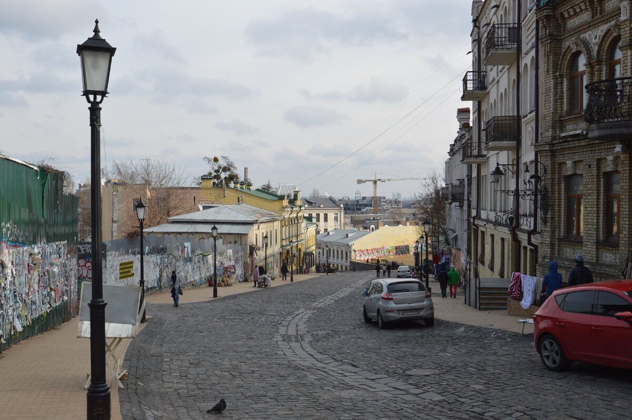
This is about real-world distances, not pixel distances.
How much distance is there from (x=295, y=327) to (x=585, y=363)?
1046 cm

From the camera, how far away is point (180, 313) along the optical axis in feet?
76.7

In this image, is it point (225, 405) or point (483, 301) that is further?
point (483, 301)

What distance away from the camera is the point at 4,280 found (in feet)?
41.7

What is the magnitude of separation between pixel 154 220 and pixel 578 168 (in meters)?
52.2

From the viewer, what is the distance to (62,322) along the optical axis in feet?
58.1

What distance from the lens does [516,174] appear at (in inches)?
901

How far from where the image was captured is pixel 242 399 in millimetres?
9797

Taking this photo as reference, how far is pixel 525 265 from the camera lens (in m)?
23.0

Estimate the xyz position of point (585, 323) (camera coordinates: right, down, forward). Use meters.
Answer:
(4.22, 1.78, 10.12)

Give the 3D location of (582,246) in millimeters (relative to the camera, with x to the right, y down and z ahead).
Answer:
(7271, 998, 17656)

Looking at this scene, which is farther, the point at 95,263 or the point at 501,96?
the point at 501,96

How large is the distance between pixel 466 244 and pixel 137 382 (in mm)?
30051

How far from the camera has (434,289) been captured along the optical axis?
124 feet

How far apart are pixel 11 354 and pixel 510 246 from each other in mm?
18840

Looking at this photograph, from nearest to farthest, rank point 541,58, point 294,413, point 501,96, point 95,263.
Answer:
1. point 95,263
2. point 294,413
3. point 541,58
4. point 501,96

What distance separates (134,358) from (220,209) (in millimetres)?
39922

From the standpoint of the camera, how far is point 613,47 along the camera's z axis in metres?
16.5

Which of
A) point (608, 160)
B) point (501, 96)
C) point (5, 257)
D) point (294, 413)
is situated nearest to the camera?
point (294, 413)

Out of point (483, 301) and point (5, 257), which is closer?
point (5, 257)

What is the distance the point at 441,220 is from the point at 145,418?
5764 centimetres

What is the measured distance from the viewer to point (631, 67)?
50.4ft

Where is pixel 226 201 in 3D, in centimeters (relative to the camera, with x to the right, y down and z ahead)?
(-987, -95, 7119)
